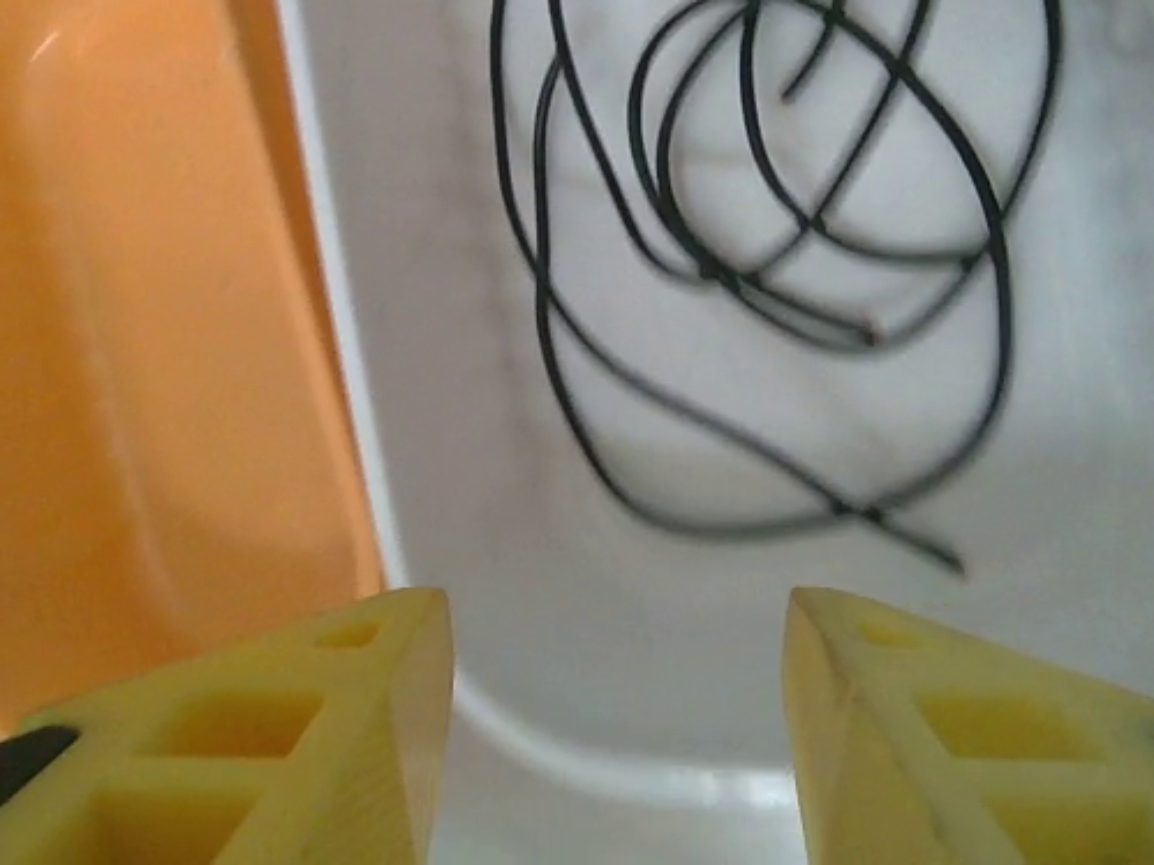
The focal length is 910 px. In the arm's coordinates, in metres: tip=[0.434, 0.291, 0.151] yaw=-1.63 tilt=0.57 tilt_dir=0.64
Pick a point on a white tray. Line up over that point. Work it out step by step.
White tray: at (1132, 542)
Spot straight below the gripper: (826, 433)
Gap right in the image ≈ 0.063 m
Gap up in the image ≈ -0.016 m
Image right, in the arm's axes = (cos(yaw), sin(yaw)) = (cos(-1.63), sin(-1.63)) = (-0.059, -0.998)
Image up, in the arm's axes = (-sin(yaw), cos(yaw)) = (0.998, -0.059)
Move = gap right * image right + gap up * image up = 0.063 * (-0.059, -0.998) + (-0.016) * (0.998, -0.059) = (-0.020, -0.062) m
New position = tip + move = (0.434, 0.291) + (-0.020, -0.062) = (0.414, 0.229) m
Distance to move = sqrt((-0.020)^2 + (-0.062)^2) = 0.065 m
Already lined up (within 0.02 m)? 0.065 >= 0.02, so no
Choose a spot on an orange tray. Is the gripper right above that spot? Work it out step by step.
Orange tray: at (126, 264)
Spot straight below the gripper: (826, 433)
Gap right in the image ≈ -0.230 m
Gap up in the image ≈ 0.038 m
Image right, in the arm's axes = (cos(yaw), sin(yaw)) = (cos(-1.63), sin(-1.63)) = (-0.059, -0.998)
Image up, in the arm's axes = (-sin(yaw), cos(yaw)) = (0.998, -0.059)
Move = gap right * image right + gap up * image up = -0.230 * (-0.059, -0.998) + 0.038 * (0.998, -0.059) = (0.051, 0.227) m
New position = tip + move = (0.434, 0.291) + (0.051, 0.227) = (0.485, 0.518) m
Distance to move = sqrt(0.051^2 + 0.227^2) = 0.233 m
Lined up (within 0.02 m)? 0.233 >= 0.02, so no
